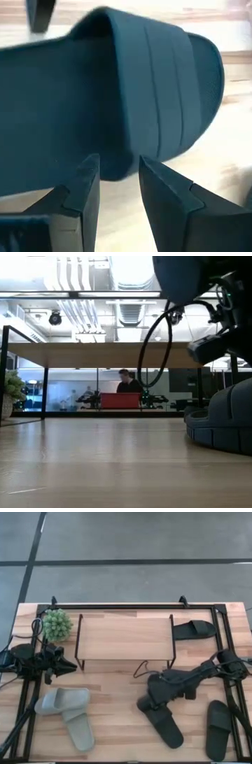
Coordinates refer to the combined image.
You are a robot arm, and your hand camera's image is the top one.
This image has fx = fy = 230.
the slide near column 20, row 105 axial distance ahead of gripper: 2.0 inches.
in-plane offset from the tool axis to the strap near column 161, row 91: 1.0 inches to the right; 1.0 inches up.
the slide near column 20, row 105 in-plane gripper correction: 2.6 inches to the left; 0.6 inches up.
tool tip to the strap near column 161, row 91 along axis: 1.7 inches.
